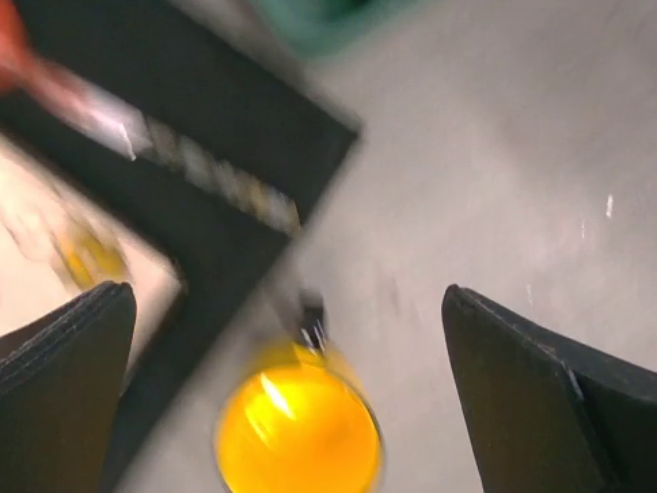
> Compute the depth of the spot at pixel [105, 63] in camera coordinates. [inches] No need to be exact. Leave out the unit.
14
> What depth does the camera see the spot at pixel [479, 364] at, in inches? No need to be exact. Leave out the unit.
5
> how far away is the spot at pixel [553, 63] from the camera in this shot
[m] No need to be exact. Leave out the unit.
0.37
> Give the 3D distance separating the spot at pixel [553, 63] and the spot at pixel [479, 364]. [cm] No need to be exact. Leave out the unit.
32
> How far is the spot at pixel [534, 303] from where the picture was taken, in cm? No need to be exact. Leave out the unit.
38
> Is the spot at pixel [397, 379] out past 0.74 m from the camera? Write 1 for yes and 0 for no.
0
